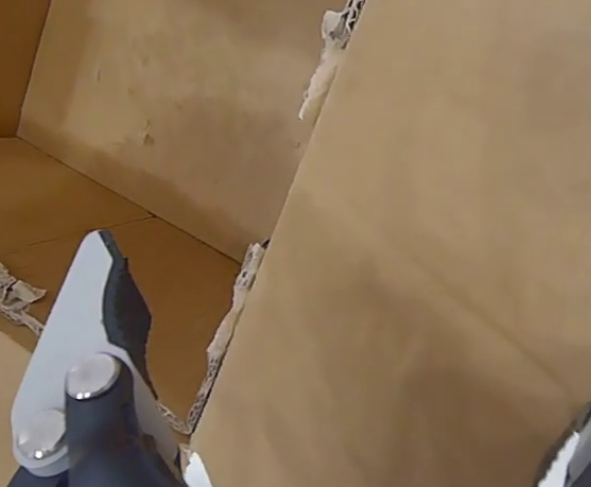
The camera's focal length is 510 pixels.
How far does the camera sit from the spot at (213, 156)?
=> 372 millimetres.
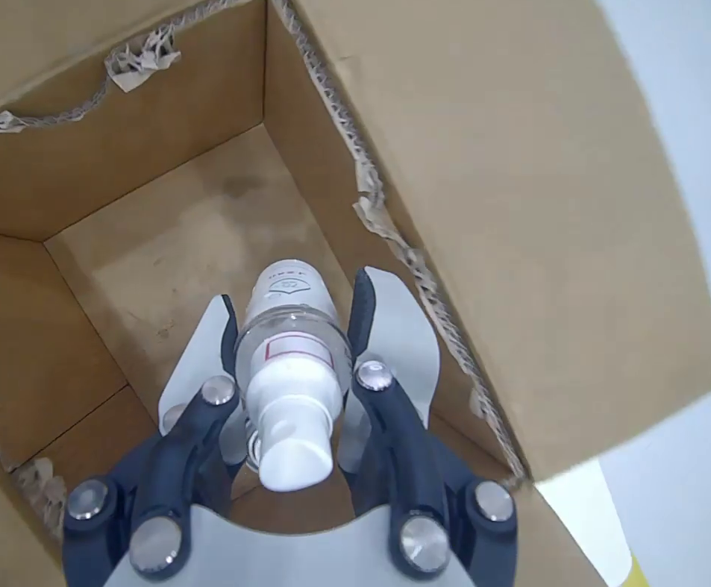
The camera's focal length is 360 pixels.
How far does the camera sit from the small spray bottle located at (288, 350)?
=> 89 millimetres.
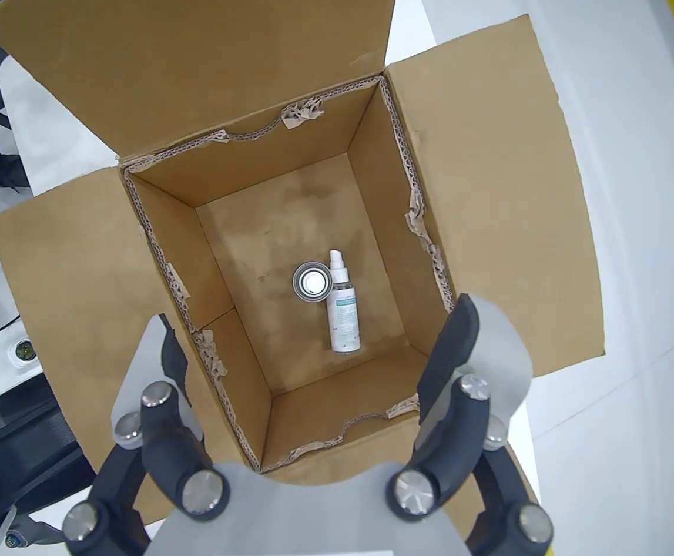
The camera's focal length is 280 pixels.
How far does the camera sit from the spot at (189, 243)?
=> 301 millimetres.
